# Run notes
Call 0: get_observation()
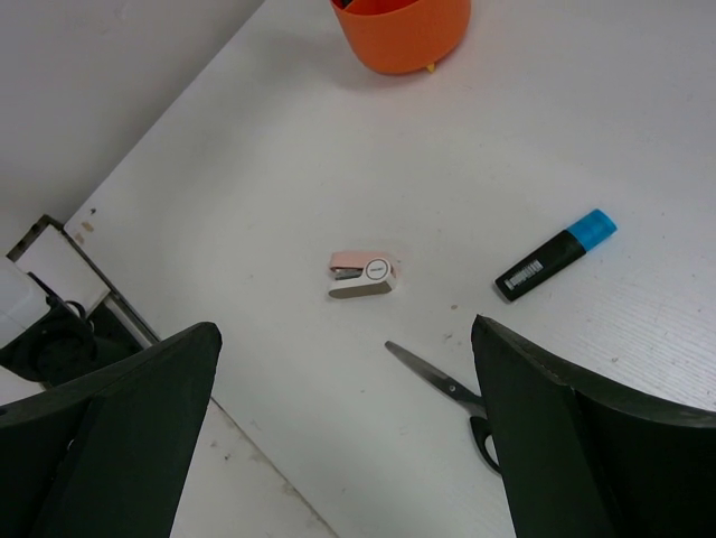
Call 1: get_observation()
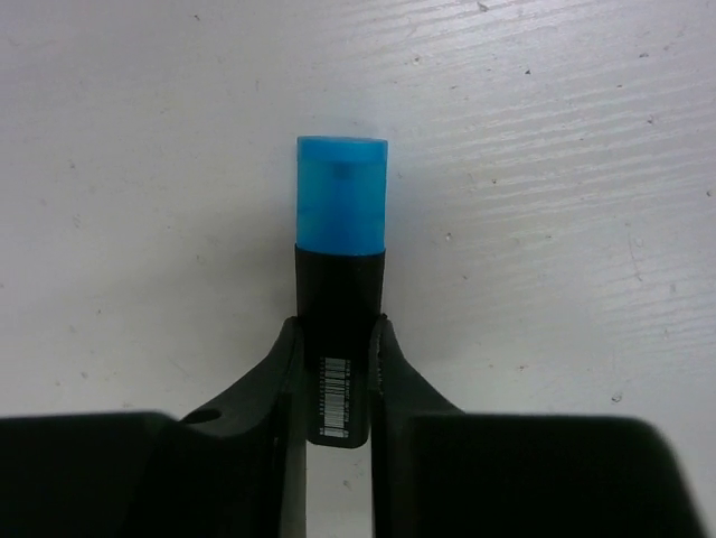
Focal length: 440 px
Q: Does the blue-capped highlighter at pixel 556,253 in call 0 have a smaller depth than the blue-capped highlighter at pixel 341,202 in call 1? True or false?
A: False.
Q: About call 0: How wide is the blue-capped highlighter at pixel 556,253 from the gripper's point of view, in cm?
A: 2.6 centimeters.
